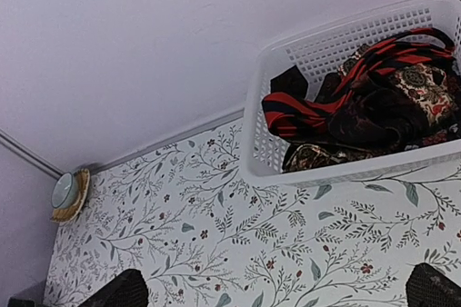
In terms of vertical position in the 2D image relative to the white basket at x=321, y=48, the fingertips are further down.
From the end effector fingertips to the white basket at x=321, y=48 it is 44.7 centimetres.
